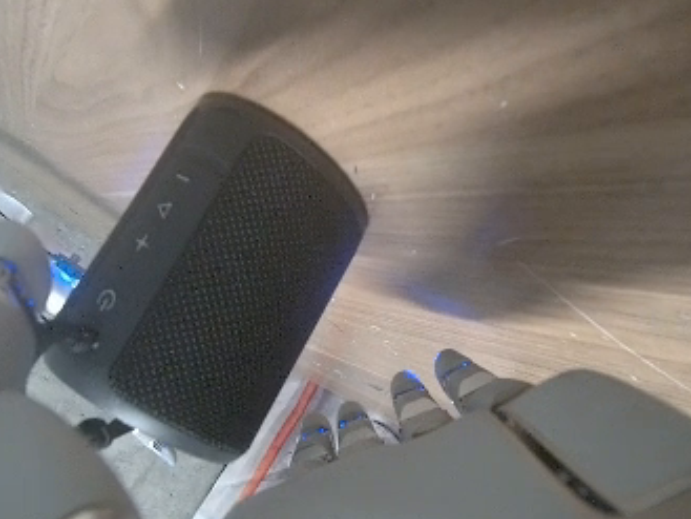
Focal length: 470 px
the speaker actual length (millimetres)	101
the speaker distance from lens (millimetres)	147
